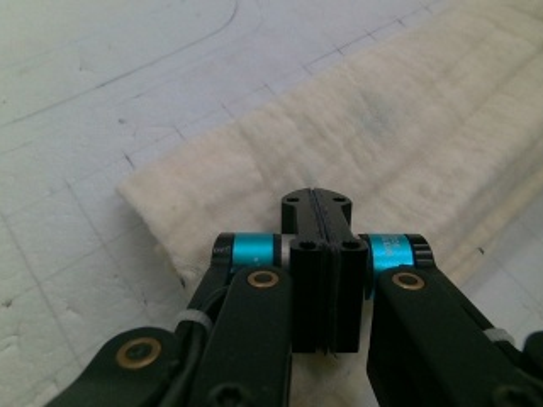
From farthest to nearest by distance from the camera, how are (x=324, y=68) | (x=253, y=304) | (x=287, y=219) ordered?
(x=324, y=68)
(x=287, y=219)
(x=253, y=304)

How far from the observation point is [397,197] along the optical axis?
0.373 feet

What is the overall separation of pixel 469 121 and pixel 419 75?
3.0 centimetres

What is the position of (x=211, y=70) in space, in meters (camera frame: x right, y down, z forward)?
(-0.023, -0.052, 0.144)

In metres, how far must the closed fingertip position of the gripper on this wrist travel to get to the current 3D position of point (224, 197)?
0.028

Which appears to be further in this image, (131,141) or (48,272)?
(131,141)

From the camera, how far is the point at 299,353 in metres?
0.085

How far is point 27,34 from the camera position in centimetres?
14.1

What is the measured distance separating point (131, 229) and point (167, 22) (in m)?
0.093

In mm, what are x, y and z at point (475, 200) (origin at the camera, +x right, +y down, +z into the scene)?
(66, -1, 118)

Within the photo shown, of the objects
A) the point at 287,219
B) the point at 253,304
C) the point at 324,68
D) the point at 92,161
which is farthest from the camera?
the point at 324,68

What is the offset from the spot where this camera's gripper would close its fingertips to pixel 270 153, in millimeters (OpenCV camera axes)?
(-11, -23, 2)

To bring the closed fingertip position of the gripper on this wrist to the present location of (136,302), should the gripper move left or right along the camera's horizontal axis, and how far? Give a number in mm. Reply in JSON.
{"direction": "left", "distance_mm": 49}

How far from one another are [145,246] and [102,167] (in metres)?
0.034

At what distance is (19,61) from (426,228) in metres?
0.152

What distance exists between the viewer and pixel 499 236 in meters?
0.126

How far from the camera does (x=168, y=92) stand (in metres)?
0.137

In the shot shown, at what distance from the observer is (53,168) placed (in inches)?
4.64

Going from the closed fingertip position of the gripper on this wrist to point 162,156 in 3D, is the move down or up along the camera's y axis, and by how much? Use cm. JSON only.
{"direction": "up", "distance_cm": 2.2}

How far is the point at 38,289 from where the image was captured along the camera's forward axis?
10.2 cm

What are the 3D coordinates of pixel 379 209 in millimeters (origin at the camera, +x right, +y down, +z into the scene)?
(32, 2, 110)

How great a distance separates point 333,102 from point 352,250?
76 mm

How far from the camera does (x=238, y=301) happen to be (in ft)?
0.214

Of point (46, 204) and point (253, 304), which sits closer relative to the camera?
point (253, 304)

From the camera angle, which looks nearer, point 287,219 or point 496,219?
point 287,219

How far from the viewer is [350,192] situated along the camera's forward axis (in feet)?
0.369
